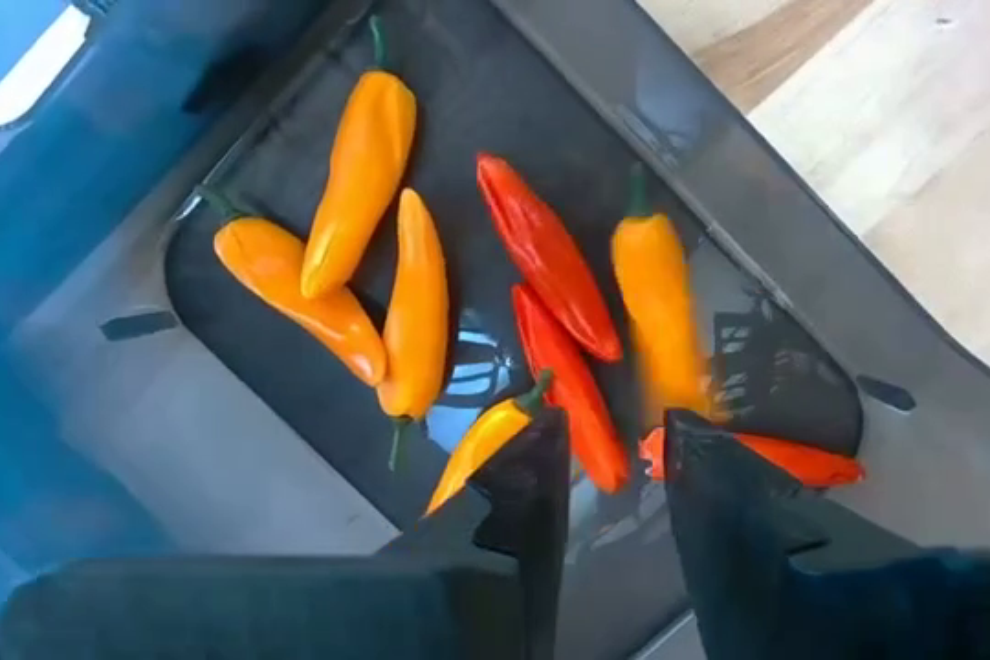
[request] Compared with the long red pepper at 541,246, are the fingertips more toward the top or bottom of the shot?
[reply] Bottom.
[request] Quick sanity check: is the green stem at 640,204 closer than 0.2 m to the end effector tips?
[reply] Yes.
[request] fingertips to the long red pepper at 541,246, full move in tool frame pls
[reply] Left: 0.017 m, up: 0.026 m, forward: 0.048 m.
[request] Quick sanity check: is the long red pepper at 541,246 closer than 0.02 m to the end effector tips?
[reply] No.
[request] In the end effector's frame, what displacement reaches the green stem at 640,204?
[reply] Right: 0.008 m, up: 0.035 m, forward: 0.059 m.
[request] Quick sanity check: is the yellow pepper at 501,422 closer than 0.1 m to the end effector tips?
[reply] Yes.
